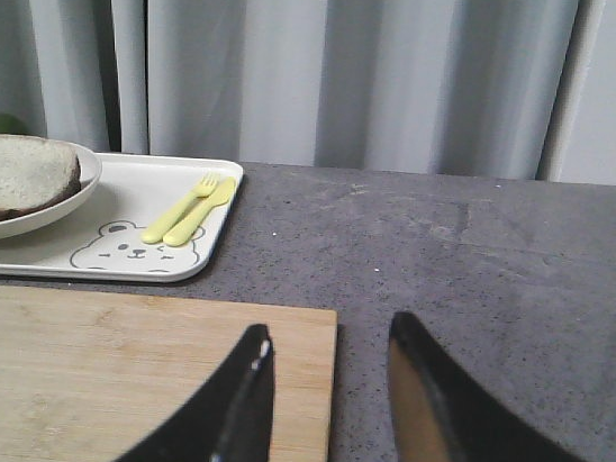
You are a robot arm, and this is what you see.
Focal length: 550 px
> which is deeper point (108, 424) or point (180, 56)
I think point (180, 56).
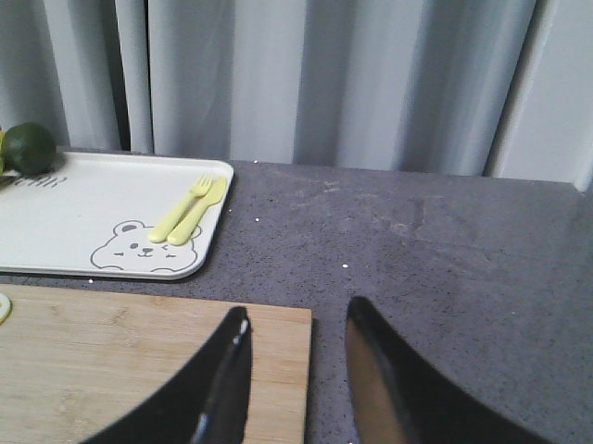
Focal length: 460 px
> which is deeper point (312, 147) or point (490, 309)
I think point (312, 147).
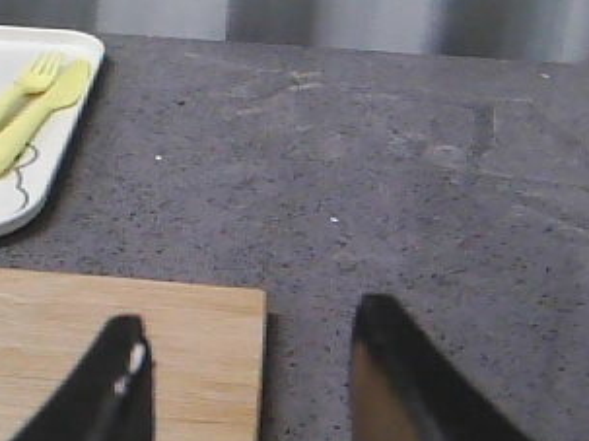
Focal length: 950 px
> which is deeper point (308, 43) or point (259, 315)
I think point (308, 43).
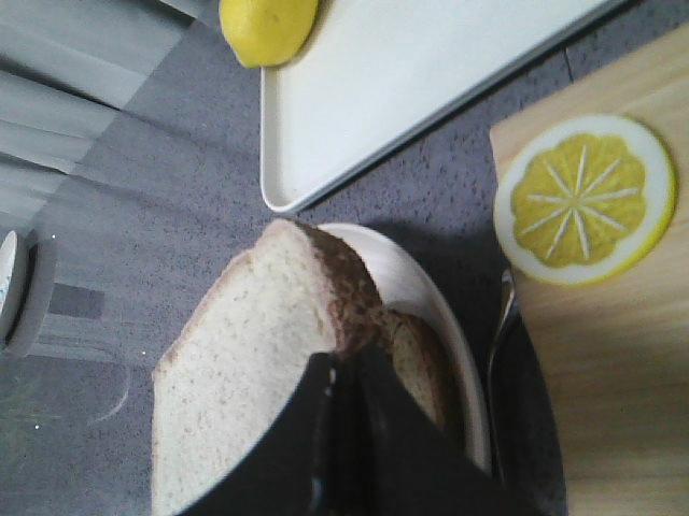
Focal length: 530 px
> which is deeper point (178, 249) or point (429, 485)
I think point (178, 249).
